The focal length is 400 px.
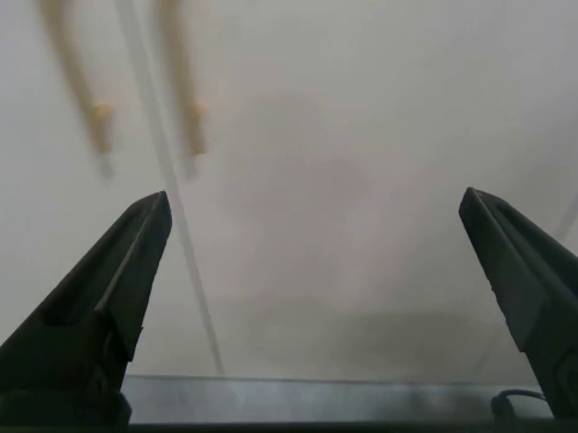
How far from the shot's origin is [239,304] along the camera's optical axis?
51.3cm

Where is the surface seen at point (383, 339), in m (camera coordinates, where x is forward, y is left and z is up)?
(0.568, -0.140, -0.182)

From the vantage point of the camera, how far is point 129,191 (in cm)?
38.3

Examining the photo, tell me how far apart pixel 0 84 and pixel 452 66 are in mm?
358

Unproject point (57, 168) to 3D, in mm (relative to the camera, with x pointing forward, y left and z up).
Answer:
(365, 219, 45)

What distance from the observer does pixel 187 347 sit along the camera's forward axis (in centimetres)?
59.2

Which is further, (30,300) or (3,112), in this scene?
(30,300)

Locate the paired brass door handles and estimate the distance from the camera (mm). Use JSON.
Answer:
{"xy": [181, 72], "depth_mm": 301}

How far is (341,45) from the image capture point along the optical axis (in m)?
0.286

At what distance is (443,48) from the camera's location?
28.8 cm

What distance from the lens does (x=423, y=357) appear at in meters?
0.606

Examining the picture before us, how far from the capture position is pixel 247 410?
759 mm

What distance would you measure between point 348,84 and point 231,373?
52.5cm

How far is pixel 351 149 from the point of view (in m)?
0.348

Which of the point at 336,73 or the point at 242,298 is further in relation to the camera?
the point at 242,298

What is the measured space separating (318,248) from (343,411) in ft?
1.551

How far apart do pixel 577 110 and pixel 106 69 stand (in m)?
0.384

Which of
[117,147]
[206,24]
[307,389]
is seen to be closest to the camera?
[206,24]
